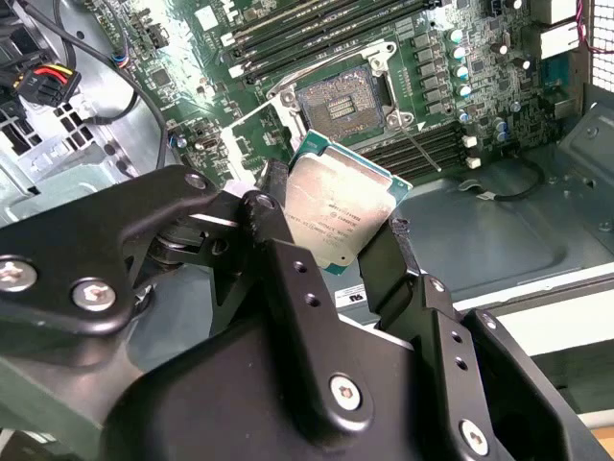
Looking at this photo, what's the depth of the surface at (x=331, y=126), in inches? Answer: It's about 12.1 in away.
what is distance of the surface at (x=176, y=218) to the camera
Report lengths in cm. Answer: Depth: 9.5 cm.
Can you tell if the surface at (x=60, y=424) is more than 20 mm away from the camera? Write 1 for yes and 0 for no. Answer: 1
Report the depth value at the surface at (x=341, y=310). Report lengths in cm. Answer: Estimated at 25.7 cm.
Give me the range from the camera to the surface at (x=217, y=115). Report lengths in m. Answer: It's about 0.307 m away.
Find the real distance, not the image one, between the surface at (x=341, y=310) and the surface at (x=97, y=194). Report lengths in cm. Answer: Best guess: 19.8 cm.
